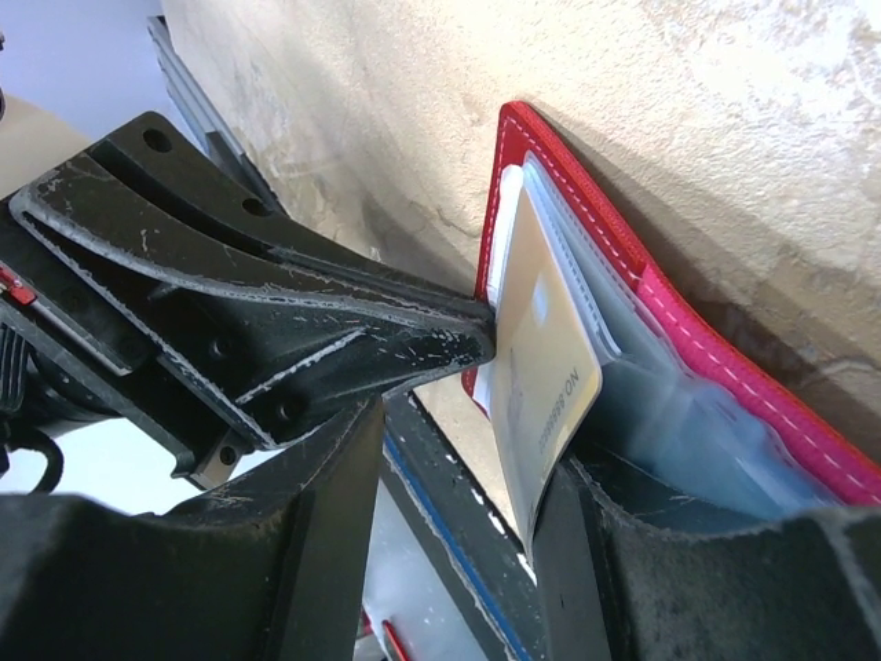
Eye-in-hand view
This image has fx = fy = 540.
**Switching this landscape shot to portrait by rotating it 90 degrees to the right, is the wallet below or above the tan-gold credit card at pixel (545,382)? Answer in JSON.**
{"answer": "below"}

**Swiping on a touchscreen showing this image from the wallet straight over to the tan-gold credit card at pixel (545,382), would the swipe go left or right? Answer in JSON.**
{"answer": "left"}

